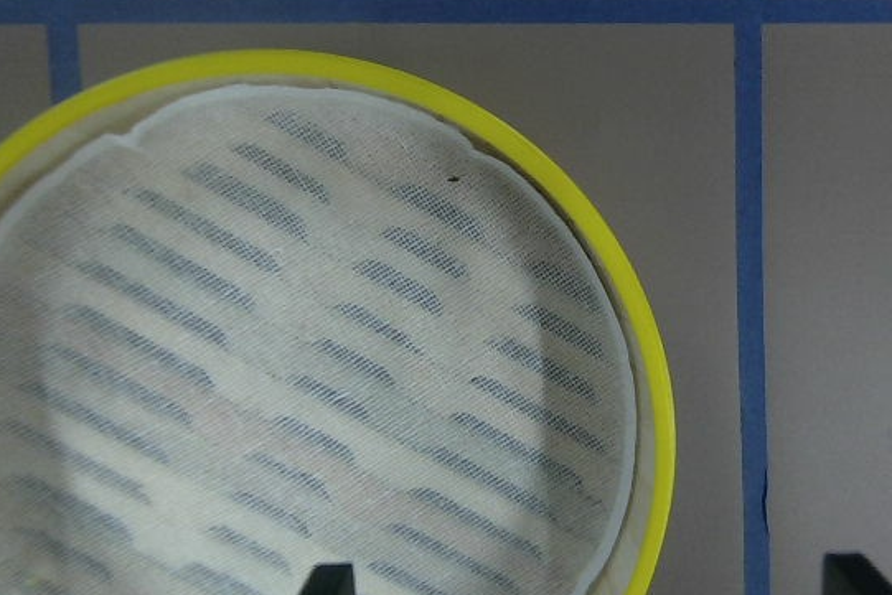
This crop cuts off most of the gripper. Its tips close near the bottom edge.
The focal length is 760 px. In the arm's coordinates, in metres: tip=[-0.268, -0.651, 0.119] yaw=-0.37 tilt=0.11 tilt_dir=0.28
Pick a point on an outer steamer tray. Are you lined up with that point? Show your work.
Outer steamer tray: at (309, 409)
Spot straight below the gripper: (538, 463)
Error right in the image ~ -0.074 m
Error up in the image ~ 0.020 m
Image right, in the arm's axes = (cos(yaw), sin(yaw)) = (cos(-0.37), sin(-0.37)) = (0.932, -0.362)
Image up, in the arm's axes = (-sin(yaw), cos(yaw)) = (0.362, 0.932)
Move = error right * image right + error up * image up = -0.074 * (0.932, -0.362) + 0.020 * (0.362, 0.932) = (-0.062, 0.045) m
Target = tip + move = (-0.268, -0.651) + (-0.062, 0.045) = (-0.330, -0.606) m
Distance to move = sqrt((-0.062)**2 + 0.045**2) = 0.077 m
Lined up (within 0.02 m)? 0.077 >= 0.02, so no
